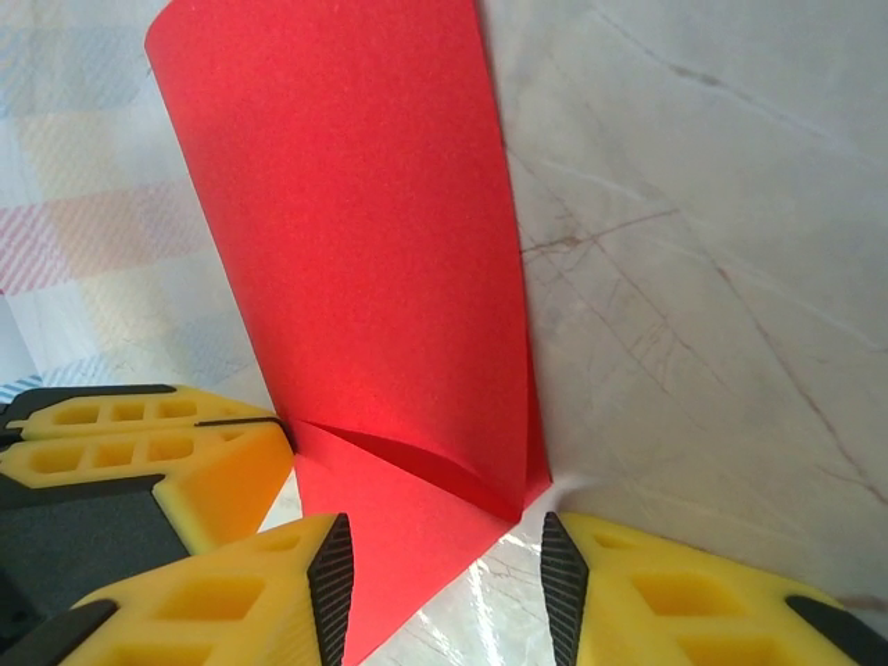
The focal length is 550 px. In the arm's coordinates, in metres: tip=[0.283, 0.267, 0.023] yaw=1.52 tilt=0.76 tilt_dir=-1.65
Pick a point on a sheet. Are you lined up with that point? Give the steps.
Sheet: at (362, 250)
Where the gripper would land if lowered straight down: (488, 506)
Gap right in the picture ≈ -0.030 m
Gap up in the picture ≈ 0.043 m
Picture right, in the arm's axes = (cos(yaw), sin(yaw)) = (cos(1.52), sin(1.52)) = (0.051, 0.999)
Picture up, in the arm's axes = (-sin(yaw), cos(yaw)) = (-0.999, 0.051)
Move = gap right × picture right + gap up × picture up = -0.030 × (0.051, 0.999) + 0.043 × (-0.999, 0.051) = (-0.044, -0.028) m
Target = tip + move = (0.283, 0.267) + (-0.044, -0.028) = (0.239, 0.239) m
Distance to move = √((-0.044)² + (-0.028)²) = 0.052 m
Lined up (within 0.02 m)? 0.052 ≥ 0.02, so no
